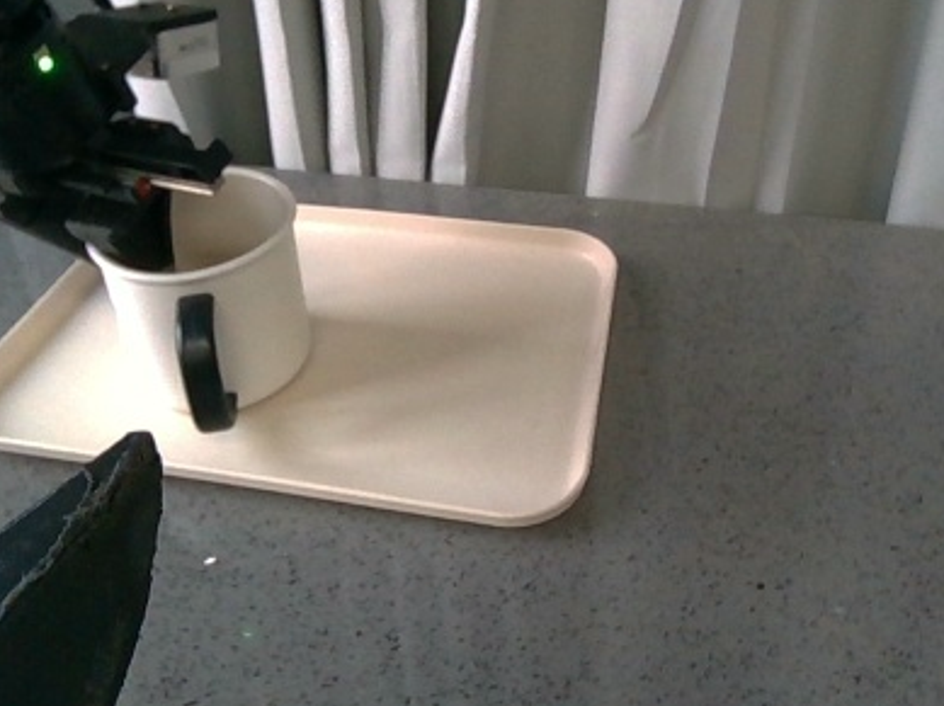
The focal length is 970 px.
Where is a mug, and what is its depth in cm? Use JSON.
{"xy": [217, 328], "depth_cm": 42.1}
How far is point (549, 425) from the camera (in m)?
0.452
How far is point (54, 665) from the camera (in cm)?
7.8
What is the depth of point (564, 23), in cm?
58.9
